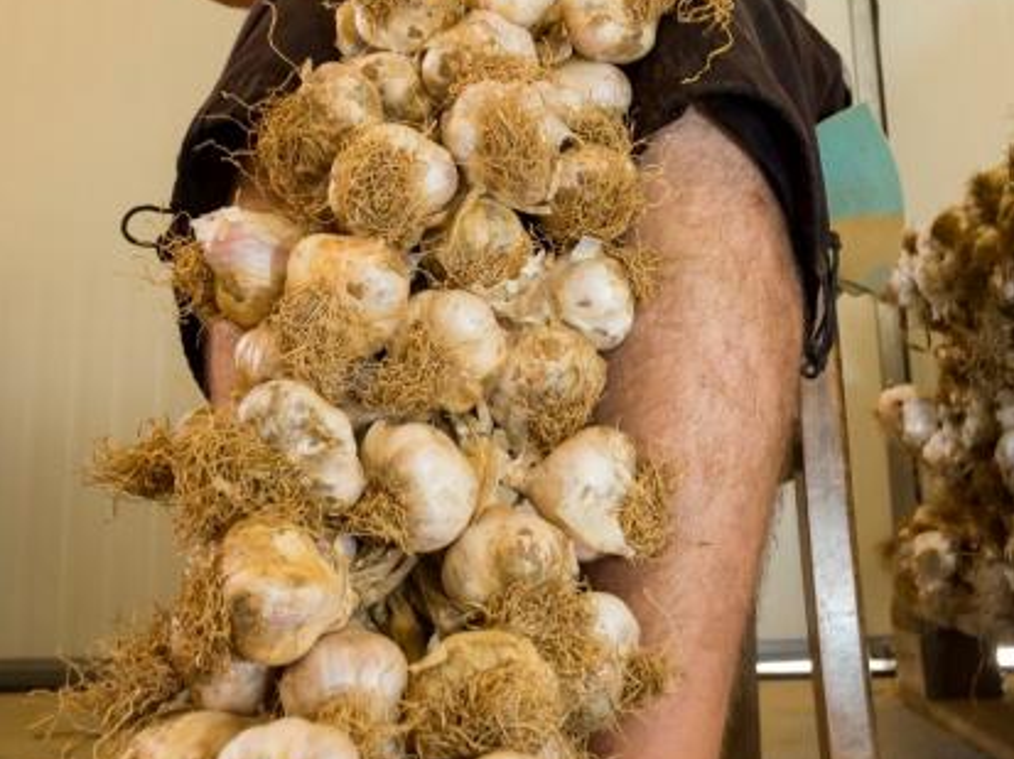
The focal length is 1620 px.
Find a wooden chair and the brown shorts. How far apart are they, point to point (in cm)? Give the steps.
Wooden chair: at (828, 674), depth ≈ 124.6 cm
Brown shorts: at (661, 84), depth ≈ 92.4 cm
Difference across the image ≈ 44.2 cm
Depth difference = 124.6 − 92.4 = 32.2 cm
Total distance = √(difference across the image² + depth difference²) = √(44.2² + 32.2²) = 54.7 cm
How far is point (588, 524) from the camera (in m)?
0.828
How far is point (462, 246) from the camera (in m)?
0.838
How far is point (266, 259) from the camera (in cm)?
84.7
